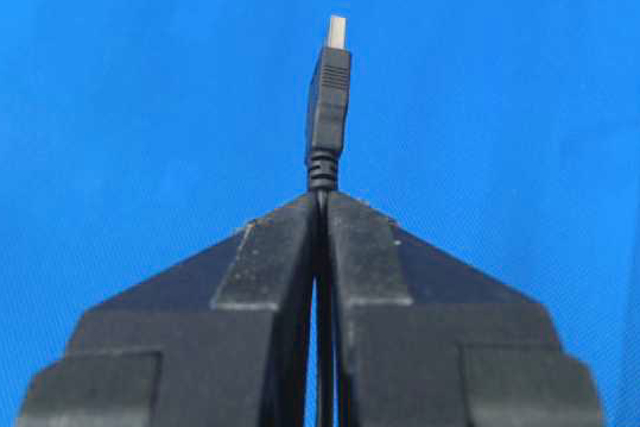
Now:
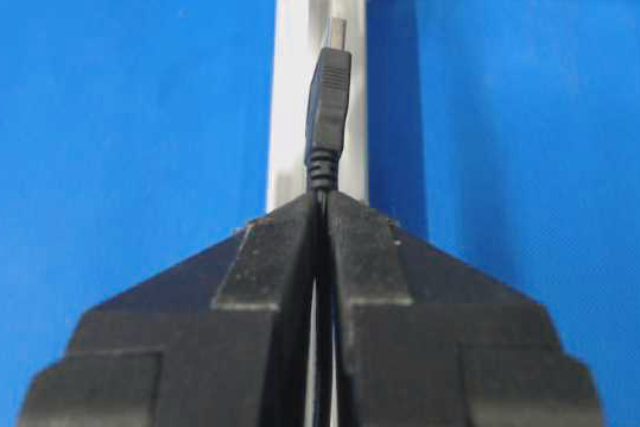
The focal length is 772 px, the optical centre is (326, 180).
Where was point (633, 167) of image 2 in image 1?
out of view
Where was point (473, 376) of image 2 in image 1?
on the gripper
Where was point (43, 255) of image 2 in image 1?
hidden
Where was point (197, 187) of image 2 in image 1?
[593, 257]
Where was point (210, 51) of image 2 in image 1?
[610, 130]
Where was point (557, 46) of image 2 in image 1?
out of view
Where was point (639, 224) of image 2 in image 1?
out of view
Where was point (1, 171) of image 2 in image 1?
[417, 198]
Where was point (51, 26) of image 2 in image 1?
[466, 73]
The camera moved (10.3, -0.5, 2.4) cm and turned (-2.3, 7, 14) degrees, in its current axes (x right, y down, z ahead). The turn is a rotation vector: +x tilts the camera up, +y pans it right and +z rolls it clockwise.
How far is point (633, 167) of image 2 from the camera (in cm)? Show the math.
Same point in image 1: out of view, so can't triangulate
Depth by eye ≈ 26.5 cm
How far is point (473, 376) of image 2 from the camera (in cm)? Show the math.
Same point in image 1: it moves with the camera, so can't triangulate
Depth by eye ≈ 7.5 cm
